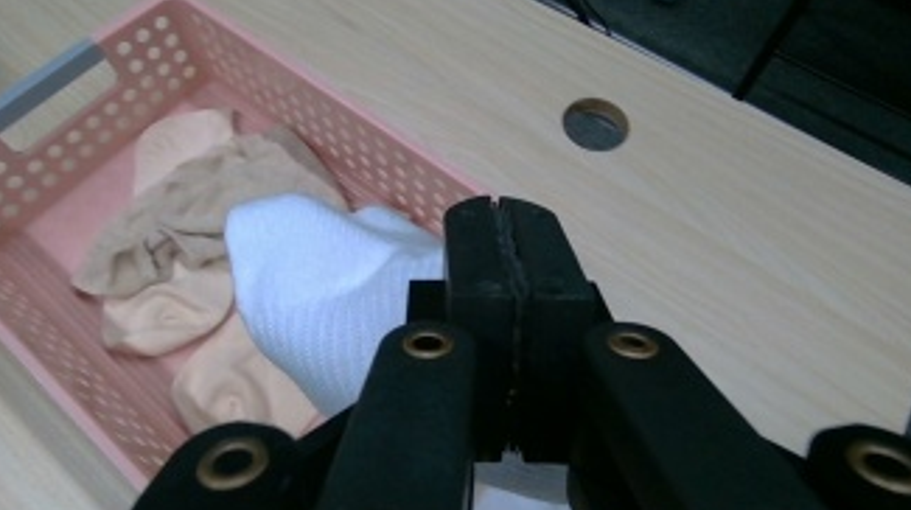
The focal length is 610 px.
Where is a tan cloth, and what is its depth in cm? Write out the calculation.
Position in the image: (262, 163)
Endpoints: (84, 258), (317, 160)
Size in pixels = √((317 - 84)² + (258 - 160)²) = 253 px
True size ≈ 15.9 cm
Depth = focal length × true size / size in pixels = 610 × 15.9 / 253 = 38.3 cm
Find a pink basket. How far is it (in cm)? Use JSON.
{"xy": [4, 208], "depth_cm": 38.7}
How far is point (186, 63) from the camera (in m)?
0.44
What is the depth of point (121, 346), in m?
0.36
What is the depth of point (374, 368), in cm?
6.9
